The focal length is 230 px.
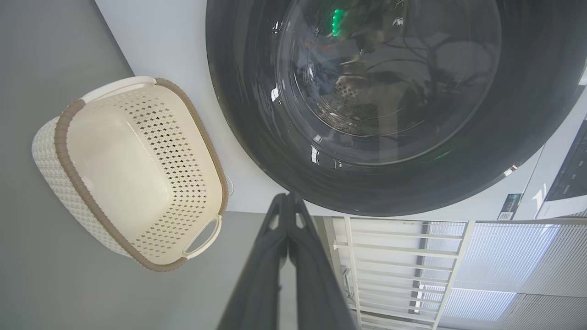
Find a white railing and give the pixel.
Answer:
[390,261]

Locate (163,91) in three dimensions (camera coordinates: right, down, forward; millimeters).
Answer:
(-208, -109, 350)

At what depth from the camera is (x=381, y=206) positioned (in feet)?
1.252

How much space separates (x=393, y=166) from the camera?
1.171 feet

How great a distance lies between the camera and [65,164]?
0.745 ft

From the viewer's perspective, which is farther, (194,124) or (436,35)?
(194,124)

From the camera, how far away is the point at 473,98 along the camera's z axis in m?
0.286

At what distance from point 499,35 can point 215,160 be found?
18.62 inches

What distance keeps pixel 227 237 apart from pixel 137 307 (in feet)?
0.901

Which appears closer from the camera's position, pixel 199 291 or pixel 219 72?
pixel 219 72

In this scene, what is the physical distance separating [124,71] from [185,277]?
447 mm

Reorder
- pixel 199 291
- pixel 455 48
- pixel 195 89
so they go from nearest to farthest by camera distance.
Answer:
pixel 455 48
pixel 195 89
pixel 199 291

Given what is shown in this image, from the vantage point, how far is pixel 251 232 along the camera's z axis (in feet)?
2.499

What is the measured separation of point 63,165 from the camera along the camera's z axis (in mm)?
226

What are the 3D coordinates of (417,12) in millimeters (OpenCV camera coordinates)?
(154, -185, 270)

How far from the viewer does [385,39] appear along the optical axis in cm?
29.9

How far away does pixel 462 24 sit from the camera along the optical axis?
260 mm

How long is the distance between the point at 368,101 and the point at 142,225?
1.580ft
